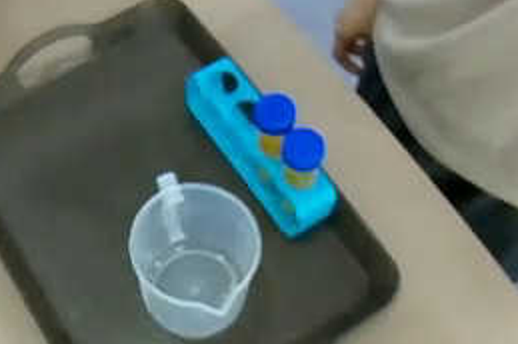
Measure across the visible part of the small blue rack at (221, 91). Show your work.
True size ≈ 17.4 cm
Opposite edges: (202, 69), (318, 222)
Apparent size = √((318 - 202)² + (222 - 69)²) = 192 px
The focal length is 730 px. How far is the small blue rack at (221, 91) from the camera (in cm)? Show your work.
Distance = focal length × true size / apparent size = 730 × 17.4 / 192 = 66.2 cm
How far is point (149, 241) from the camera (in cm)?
57.9
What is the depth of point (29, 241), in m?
0.65
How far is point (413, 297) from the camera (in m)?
0.62
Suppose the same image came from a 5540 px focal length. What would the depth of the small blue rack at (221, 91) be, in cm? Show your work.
Distance = focal length × true size / apparent size = 5540 × 17.4 / 192 = 502.1 cm
